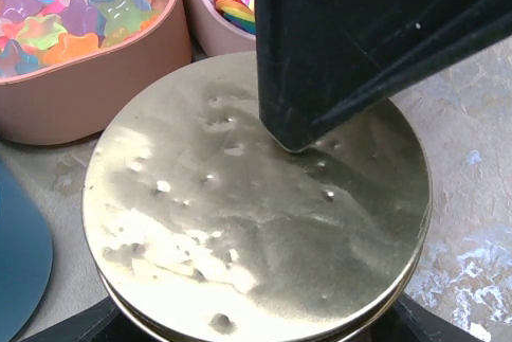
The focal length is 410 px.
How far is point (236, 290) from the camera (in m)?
0.084
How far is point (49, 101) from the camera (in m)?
0.151
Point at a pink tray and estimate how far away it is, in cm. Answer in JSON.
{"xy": [216, 35], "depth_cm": 16.3}
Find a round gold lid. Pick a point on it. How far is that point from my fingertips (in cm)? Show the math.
Where the fingertips would meet: at (267, 287), depth ≈ 14.8 cm
Round gold lid: at (244, 245), depth ≈ 8.8 cm
Ahead = object depth − fingertip depth = 8.8 − 14.8 = -6.0 cm
Right of the fingertips ≈ -0.2 cm
Down from the fingertips ≈ -1.9 cm
Distance = √(ahead² + right² + down²) = √((-6.0)² + (-0.2)² + (-1.9)²) = 6.3 cm
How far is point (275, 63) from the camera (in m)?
0.082
